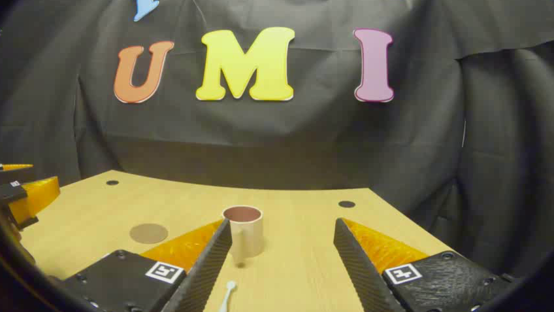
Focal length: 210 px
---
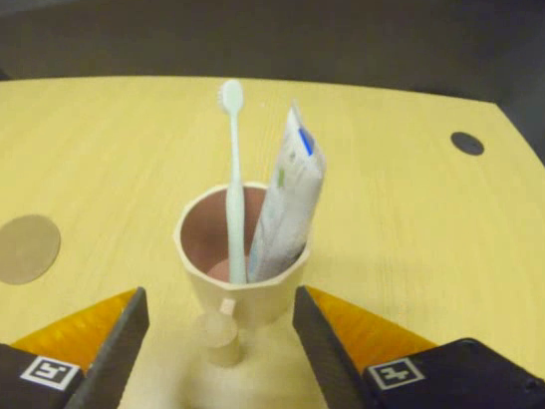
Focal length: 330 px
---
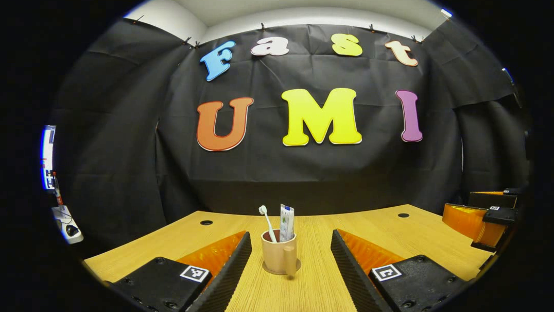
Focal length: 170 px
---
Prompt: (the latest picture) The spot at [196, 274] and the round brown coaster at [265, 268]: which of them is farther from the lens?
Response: My answer is the round brown coaster at [265, 268].

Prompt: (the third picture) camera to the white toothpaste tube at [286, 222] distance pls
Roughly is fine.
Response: 31 cm from the camera.

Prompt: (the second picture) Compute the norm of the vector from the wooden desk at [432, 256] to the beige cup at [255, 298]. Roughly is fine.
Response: I get 19 cm.

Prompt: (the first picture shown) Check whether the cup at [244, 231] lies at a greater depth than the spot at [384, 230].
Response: no

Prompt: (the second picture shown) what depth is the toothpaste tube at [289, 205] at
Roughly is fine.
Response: That's 13 cm.

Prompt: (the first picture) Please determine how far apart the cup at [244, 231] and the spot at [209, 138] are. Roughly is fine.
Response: My estimate is 44 cm.

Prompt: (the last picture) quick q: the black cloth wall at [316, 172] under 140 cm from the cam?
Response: yes

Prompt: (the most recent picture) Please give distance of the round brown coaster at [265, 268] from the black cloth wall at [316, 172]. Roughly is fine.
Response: About 46 cm apart.

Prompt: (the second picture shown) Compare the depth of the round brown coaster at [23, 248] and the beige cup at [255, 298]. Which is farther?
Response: It would be the round brown coaster.

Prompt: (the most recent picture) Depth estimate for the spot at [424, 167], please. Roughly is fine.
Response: Estimated at 57 cm.

